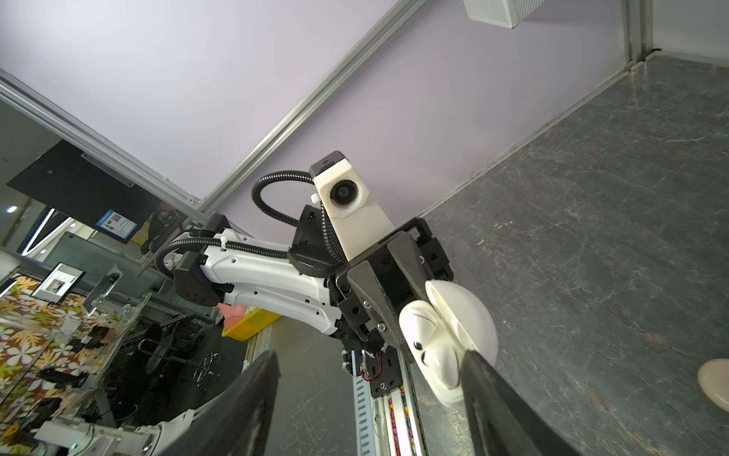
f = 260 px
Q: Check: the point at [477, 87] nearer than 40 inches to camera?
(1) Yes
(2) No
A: 1
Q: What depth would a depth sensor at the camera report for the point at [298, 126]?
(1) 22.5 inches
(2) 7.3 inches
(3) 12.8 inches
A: 1
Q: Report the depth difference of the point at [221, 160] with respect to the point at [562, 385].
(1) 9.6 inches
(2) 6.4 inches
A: 1
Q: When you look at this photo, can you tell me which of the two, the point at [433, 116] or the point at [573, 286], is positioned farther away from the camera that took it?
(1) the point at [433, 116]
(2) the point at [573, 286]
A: 1
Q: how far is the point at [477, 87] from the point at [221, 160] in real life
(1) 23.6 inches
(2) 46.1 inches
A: 1
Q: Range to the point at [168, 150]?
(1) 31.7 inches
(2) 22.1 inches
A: 2
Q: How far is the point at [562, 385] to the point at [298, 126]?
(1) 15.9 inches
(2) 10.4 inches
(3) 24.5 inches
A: 3
